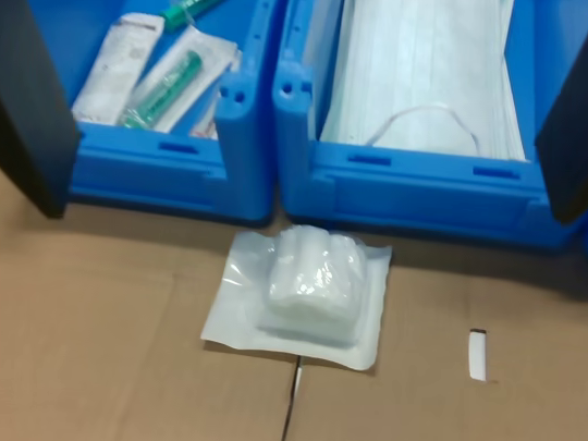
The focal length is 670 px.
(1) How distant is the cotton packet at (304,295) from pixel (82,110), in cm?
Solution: Roughly 19cm.
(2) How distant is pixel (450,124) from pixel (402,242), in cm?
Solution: Roughly 8cm.
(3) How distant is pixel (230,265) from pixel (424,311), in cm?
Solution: Roughly 10cm.
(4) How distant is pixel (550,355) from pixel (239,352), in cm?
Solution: Roughly 15cm.
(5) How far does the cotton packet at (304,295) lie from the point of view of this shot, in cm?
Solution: About 31cm.
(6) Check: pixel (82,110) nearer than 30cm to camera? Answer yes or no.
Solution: no
